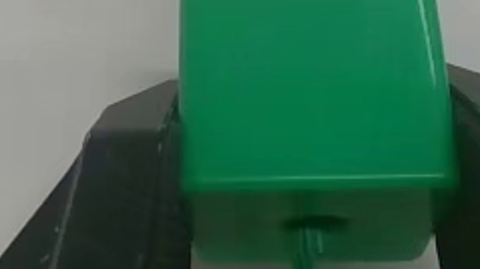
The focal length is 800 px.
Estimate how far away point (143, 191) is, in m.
0.07
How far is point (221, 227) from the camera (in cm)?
8.5
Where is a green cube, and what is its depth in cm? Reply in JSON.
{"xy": [310, 89], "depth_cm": 8.3}
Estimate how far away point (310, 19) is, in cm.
8.7
